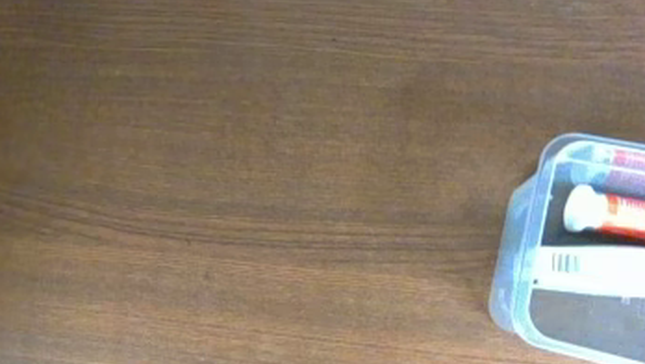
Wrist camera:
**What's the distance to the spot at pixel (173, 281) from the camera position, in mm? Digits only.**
473

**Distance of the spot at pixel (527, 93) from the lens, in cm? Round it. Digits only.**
51

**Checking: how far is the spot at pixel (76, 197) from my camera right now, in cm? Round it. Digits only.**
49

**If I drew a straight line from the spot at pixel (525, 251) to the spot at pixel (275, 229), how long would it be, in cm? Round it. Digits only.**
18

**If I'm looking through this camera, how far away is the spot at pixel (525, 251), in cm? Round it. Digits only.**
40

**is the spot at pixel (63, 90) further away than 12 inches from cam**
Yes

